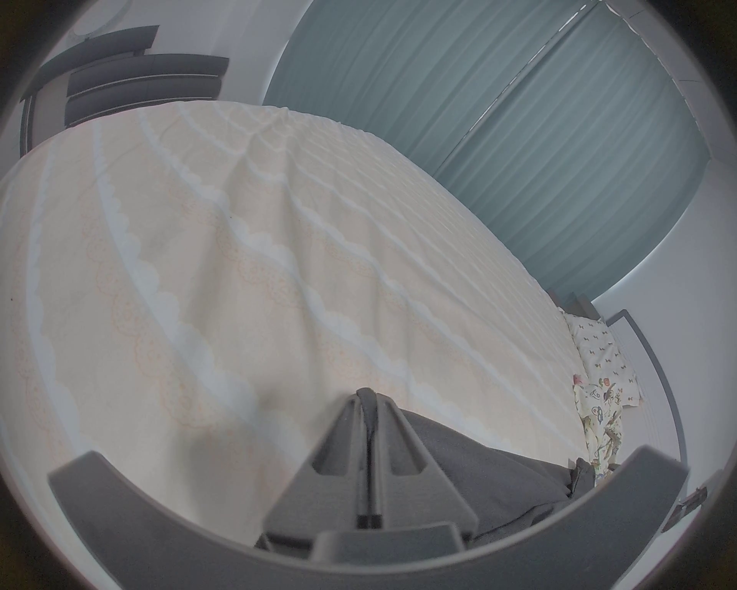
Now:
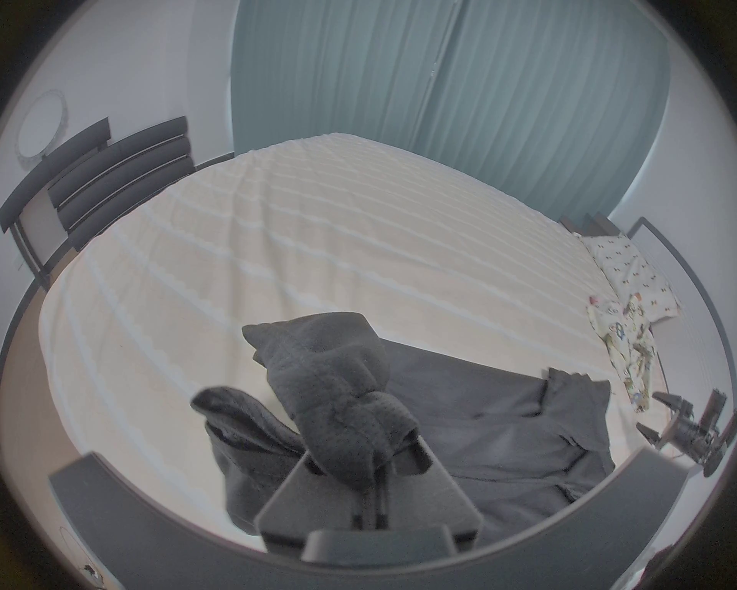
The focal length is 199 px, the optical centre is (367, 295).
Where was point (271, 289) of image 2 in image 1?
[278, 288]
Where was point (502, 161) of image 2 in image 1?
[514, 220]
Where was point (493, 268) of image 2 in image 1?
[518, 330]
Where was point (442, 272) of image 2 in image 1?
[484, 324]
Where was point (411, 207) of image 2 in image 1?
[448, 235]
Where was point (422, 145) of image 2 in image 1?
[446, 177]
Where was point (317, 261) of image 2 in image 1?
[356, 263]
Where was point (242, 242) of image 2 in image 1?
[246, 193]
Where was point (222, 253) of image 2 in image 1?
[209, 197]
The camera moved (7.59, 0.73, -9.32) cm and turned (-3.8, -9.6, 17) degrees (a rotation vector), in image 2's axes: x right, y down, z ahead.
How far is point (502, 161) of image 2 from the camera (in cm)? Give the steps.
Match in image 1: (514, 220)
Lens distortion: too large to triangulate
Estimated depth ≈ 101.8 cm
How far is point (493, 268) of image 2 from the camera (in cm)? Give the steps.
Match in image 1: (518, 330)
Lens distortion: too large to triangulate
Estimated depth ≈ 35.0 cm
